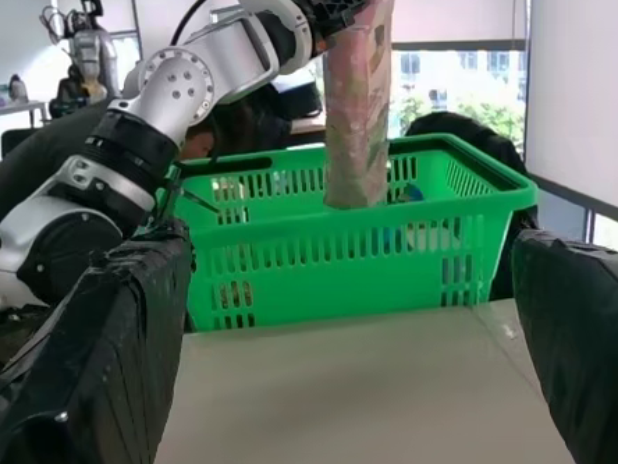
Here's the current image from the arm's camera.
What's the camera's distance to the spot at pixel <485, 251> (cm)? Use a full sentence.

The distance from the camera to the spot at pixel <485, 251> is 61 cm.

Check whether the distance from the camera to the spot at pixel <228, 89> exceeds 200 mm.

Yes.

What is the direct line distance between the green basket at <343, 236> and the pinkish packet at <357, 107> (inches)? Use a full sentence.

Between the green basket at <343, 236> and the pinkish packet at <357, 107>, the distance is 6 in.

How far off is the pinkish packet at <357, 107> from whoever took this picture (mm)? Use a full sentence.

The camera is separated from the pinkish packet at <357, 107> by 504 mm.

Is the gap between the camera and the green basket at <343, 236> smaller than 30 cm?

No.

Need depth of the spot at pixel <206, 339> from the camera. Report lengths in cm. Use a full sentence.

Seen from the camera, the spot at pixel <206, 339> lies at a depth of 58 cm.

